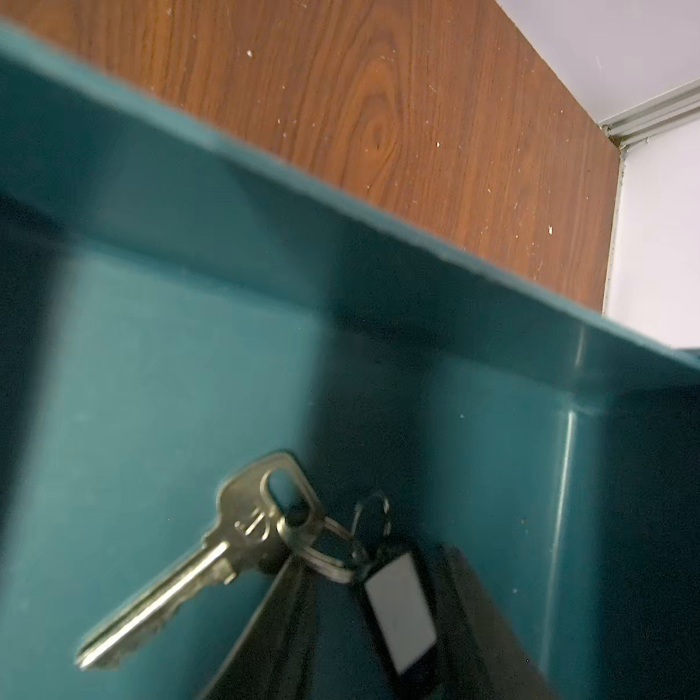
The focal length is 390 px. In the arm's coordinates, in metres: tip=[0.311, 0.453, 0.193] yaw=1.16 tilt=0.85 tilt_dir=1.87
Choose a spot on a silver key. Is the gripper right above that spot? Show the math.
Silver key: pixel (245, 543)
Going straight down, the gripper lands at: (353, 574)
Error right in the picture ≈ -0.020 m
Error up in the picture ≈ 0.006 m
Picture right, in the arm's axes = (cos(yaw), sin(yaw)) = (cos(1.16), sin(1.16)) = (0.399, 0.917)
Picture up, in the arm's axes = (-sin(yaw), cos(yaw)) = (-0.917, 0.399)
Move = error right · picture right + error up · picture up = -0.020 · (0.399, 0.917) + 0.006 · (-0.917, 0.399) = (-0.013, -0.016) m
Target = tip + move = (0.311, 0.453) + (-0.013, -0.016) = (0.298, 0.437) m
Distance to move = √((-0.013)² + (-0.016)²) = 0.021 m
Lined up (within 0.02 m)? 0.021 ≥ 0.02, so no
